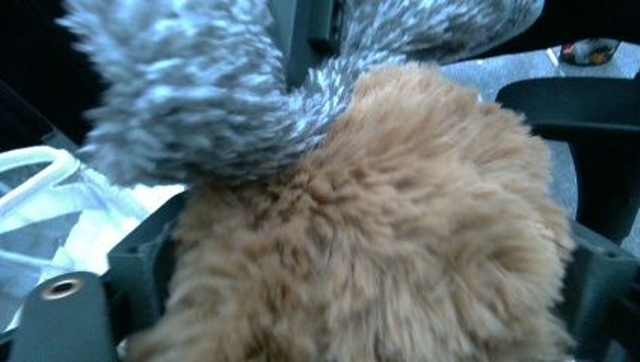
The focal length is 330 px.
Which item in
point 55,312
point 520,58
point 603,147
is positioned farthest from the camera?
point 520,58

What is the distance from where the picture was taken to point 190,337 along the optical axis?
0.198ft

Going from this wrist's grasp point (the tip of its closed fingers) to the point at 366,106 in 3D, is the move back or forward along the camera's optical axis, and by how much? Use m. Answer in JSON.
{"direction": "back", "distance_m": 0.038}

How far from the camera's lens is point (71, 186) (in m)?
0.245

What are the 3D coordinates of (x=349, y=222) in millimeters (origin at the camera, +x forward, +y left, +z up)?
(65, -6, -8)

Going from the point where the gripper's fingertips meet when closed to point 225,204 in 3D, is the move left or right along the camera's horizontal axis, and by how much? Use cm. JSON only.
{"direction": "left", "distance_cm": 3.0}

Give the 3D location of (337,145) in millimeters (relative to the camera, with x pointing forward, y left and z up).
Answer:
(72, -4, 8)

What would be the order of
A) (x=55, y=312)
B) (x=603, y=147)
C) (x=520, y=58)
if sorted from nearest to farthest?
(x=55, y=312), (x=603, y=147), (x=520, y=58)

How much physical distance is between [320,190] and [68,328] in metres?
0.049

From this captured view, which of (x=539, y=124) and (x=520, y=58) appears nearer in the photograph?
(x=539, y=124)

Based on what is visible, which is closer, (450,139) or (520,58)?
(450,139)

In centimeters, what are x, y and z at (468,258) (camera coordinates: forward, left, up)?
(6.3, -2.9, -1.5)

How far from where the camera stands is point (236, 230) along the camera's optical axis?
0.067 metres

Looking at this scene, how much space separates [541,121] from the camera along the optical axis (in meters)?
0.333

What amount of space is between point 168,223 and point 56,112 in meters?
1.606

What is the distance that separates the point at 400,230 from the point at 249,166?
33 mm

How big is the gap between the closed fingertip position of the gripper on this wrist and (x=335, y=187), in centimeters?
4.6

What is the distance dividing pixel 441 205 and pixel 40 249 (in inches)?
16.54

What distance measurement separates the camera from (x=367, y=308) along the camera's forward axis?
5.9cm

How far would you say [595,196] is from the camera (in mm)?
402

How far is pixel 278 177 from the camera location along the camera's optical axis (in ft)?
0.232

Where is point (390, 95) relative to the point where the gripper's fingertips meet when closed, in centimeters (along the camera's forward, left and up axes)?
(-3.7, -0.7, 2.7)

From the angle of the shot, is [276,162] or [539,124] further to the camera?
[539,124]

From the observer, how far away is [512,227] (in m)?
0.064

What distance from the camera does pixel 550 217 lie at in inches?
2.71

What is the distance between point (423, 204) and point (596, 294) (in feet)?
0.140

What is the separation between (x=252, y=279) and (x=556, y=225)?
0.209ft
